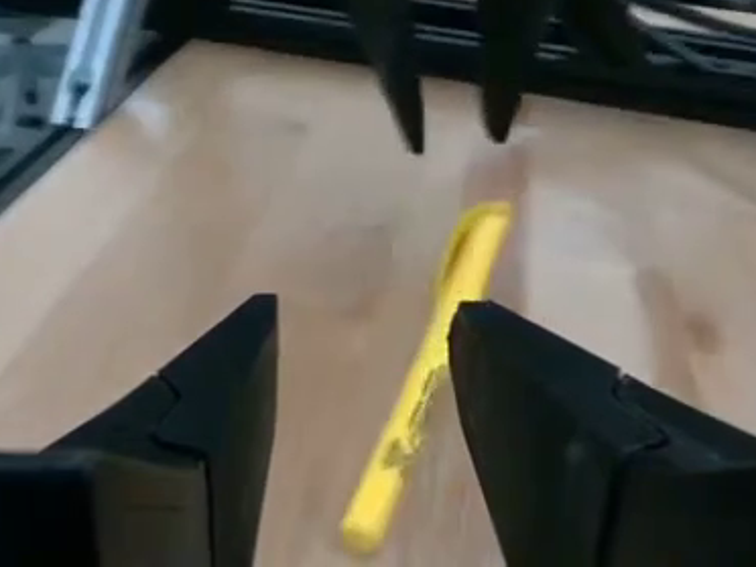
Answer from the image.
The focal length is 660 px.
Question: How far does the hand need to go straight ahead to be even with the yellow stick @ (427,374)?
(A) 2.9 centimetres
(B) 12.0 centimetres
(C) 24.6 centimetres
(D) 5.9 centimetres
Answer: D

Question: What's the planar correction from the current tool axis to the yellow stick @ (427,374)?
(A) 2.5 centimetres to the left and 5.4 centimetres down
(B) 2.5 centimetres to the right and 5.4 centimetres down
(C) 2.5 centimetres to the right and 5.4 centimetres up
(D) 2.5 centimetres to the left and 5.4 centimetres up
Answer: B

